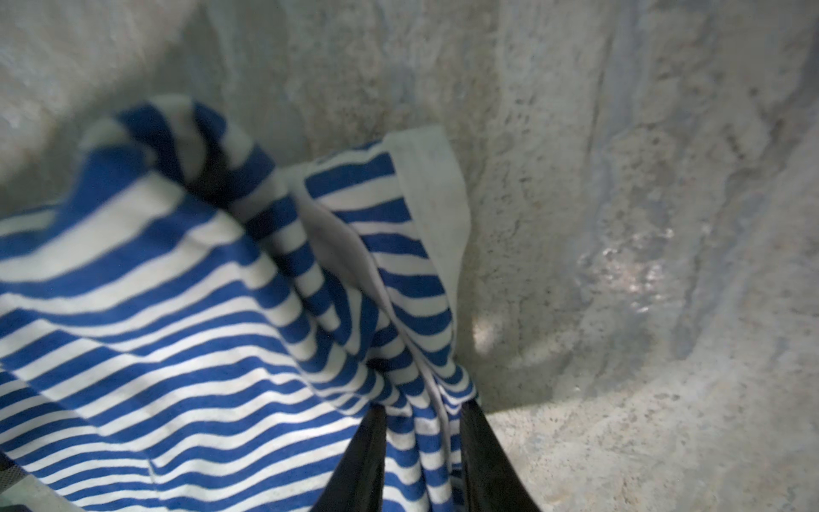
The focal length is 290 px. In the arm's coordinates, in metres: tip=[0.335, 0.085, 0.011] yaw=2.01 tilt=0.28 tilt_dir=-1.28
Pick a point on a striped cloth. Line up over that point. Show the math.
Striped cloth: at (132, 374)
Going straight down, the gripper lands at: (417, 416)
Gap right in the picture: about -0.090 m
Gap up in the picture: about 0.013 m
Picture right, in the arm's axes = (cos(yaw), sin(yaw)) = (cos(2.01), sin(2.01)) = (-0.425, 0.905)
Picture up, in the arm's axes = (-sin(yaw), cos(yaw)) = (-0.905, -0.425)
Move = gap right * picture right + gap up * picture up = -0.090 * (-0.425, 0.905) + 0.013 * (-0.905, -0.425) = (0.026, -0.087) m
New position = tip + move = (0.335, 0.085) + (0.026, -0.087) = (0.361, -0.002) m
Length of the move = sqrt(0.026^2 + (-0.087)^2) = 0.091 m
Lined up before moving (within 0.02 m)? 0.091 >= 0.02, so no
